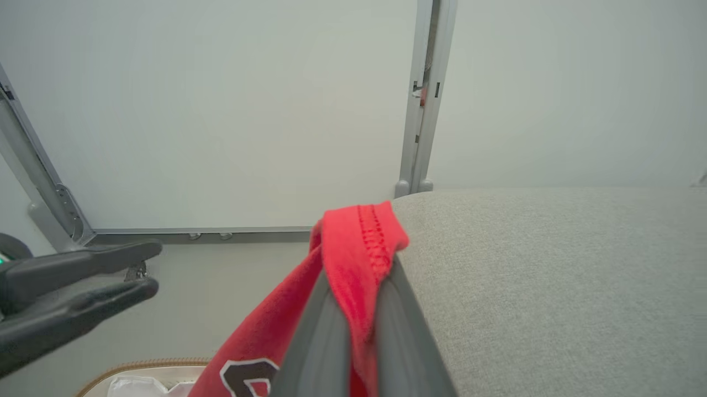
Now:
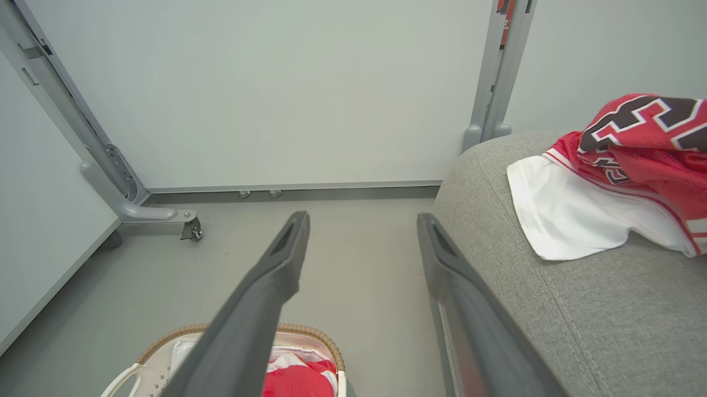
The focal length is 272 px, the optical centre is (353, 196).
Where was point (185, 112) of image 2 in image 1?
[142, 159]
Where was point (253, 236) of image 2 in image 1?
[199, 278]
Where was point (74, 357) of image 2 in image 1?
out of view
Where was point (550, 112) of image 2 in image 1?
[462, 171]
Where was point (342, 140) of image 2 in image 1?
[290, 188]
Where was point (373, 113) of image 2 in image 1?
[317, 167]
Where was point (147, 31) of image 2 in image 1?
[113, 87]
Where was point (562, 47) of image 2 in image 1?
[465, 122]
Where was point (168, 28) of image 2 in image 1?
[133, 86]
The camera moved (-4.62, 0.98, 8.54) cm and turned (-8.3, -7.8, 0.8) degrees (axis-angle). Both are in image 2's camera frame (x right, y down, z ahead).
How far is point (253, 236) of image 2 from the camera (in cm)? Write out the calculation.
Match in image 1: (199, 278)
Lens distortion: small
With the camera's turn undone = (199, 278) rotated by (8.3, 7.8, -0.8) degrees = (249, 234)
Parallax in x = 249 - 253 = -4 px, too small to triangulate
Estimated depth: about 72.1 cm
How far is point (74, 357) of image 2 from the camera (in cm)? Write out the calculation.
Match in image 1: out of view, so can't triangulate
Estimated depth: about 48.3 cm
